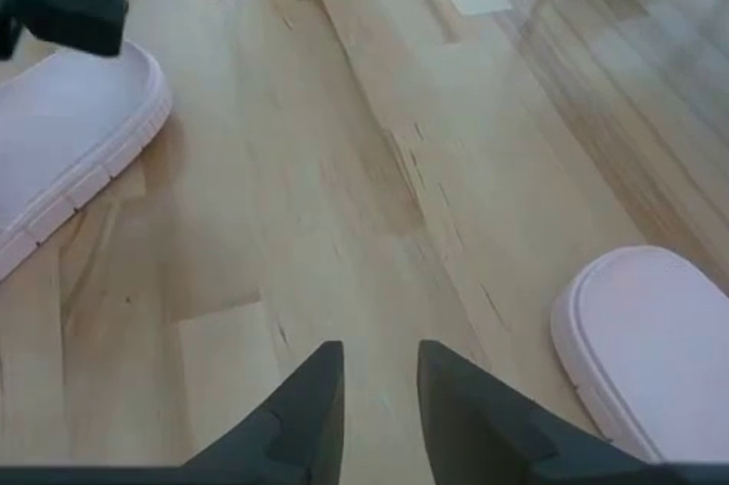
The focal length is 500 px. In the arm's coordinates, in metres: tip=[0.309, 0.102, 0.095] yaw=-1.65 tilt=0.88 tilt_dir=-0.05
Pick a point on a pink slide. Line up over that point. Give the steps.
Pink slide: pixel (48, 135)
Going straight down, the gripper lands at: (371, 449)
Offset right in the picture ≈ -0.160 m
Offset up in the picture ≈ 0.143 m
Picture right, in the arm's axes = (cos(yaw), sin(yaw)) = (cos(-1.65), sin(-1.65)) = (-0.079, -0.997)
Picture up, in the arm's axes = (-sin(yaw), cos(yaw)) = (0.997, -0.079)
Move = offset right × picture right + offset up × picture up = -0.160 × (-0.079, -0.997) + 0.143 × (0.997, -0.079) = (0.155, 0.148) m
Target = tip + move = (0.309, 0.102) + (0.155, 0.148) = (0.464, 0.250) m
Distance to move = √(0.155² + 0.148²) = 0.214 m
Lined up to begin with (within 0.02 m)? 0.214 ≥ 0.02, so no
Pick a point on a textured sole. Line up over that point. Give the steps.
Textured sole: pixel (109, 158)
Going straight down, the gripper lands at: (371, 449)
Offset right in the picture ≈ -0.131 m
Offset up in the picture ≈ 0.137 m
Picture right, in the arm's axes = (cos(yaw), sin(yaw)) = (cos(-1.65), sin(-1.65)) = (-0.079, -0.997)
Picture up, in the arm's axes = (-sin(yaw), cos(yaw)) = (0.997, -0.079)
Move = offset right × picture right + offset up × picture up = -0.131 × (-0.079, -0.997) + 0.137 × (0.997, -0.079) = (0.147, 0.120) m
Target = tip + move = (0.309, 0.102) + (0.147, 0.120) = (0.456, 0.222) m
Distance to move = √(0.147² + 0.120²) = 0.190 m
Lined up to begin with (within 0.02 m)? 0.190 ≥ 0.02, so no
